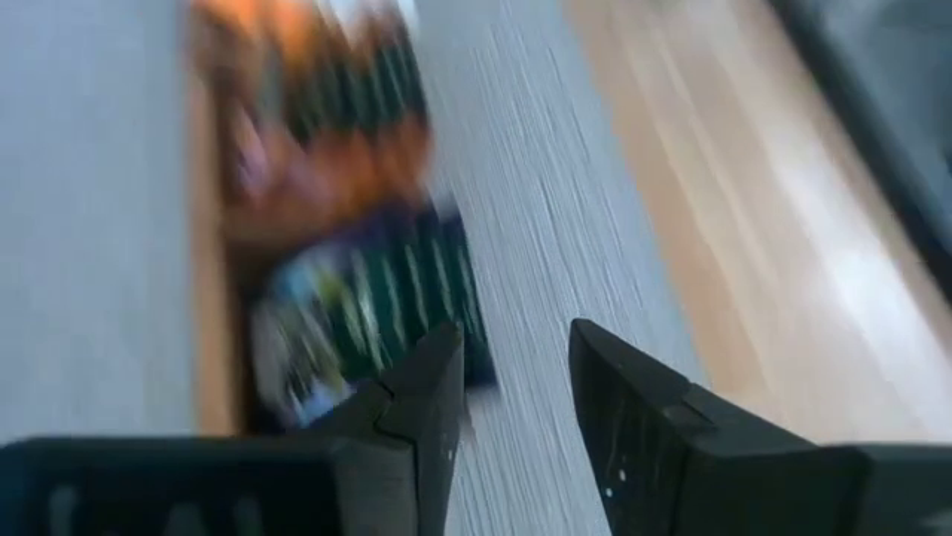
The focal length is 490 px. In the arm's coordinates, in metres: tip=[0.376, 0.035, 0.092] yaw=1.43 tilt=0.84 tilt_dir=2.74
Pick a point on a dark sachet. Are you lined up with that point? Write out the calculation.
Dark sachet: at (371, 305)
Where the gripper would land if lowered straight down: (433, 419)
Offset right in the image ≈ -0.032 m
Offset up in the image ≈ 0.026 m
Image right, in the arm's axes = (cos(yaw), sin(yaw)) = (cos(1.43), sin(1.43)) = (0.140, 0.990)
Image up, in the arm's axes = (-sin(yaw), cos(yaw)) = (-0.990, 0.140)
Move = offset right * image right + offset up * image up = -0.032 * (0.140, 0.990) + 0.026 * (-0.990, 0.140) = (-0.030, -0.028) m
Goal = tip + move = (0.376, 0.035) + (-0.030, -0.028) = (0.346, 0.007) m
Distance to move = sqrt((-0.030)^2 + (-0.028)^2) = 0.041 m
Lined up (within 0.02 m)? 0.041 >= 0.02, so no
